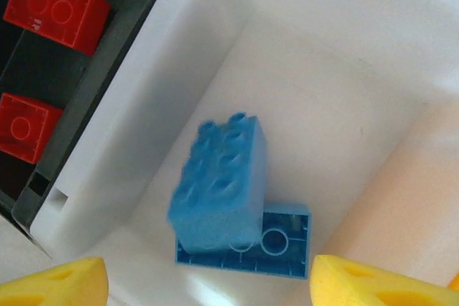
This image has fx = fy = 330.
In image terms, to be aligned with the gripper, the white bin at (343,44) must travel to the left.
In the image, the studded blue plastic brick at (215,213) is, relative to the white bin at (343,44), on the left.
